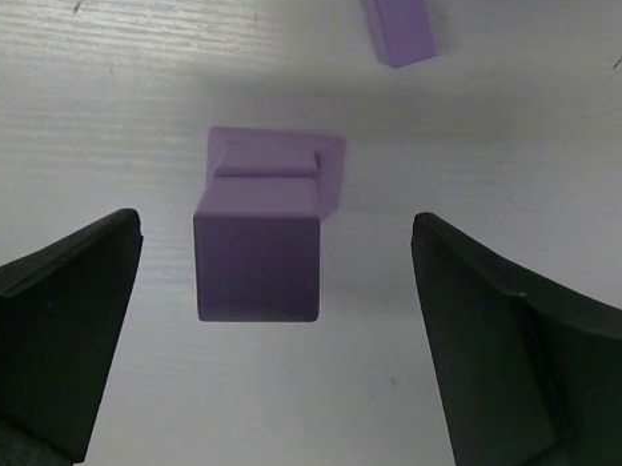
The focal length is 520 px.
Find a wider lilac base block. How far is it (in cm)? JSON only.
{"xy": [275, 181], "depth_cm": 14.5}
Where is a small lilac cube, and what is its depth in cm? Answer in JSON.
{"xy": [393, 0], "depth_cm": 16.3}
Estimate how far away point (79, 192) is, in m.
0.208
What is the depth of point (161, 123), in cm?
20.1
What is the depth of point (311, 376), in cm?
22.9
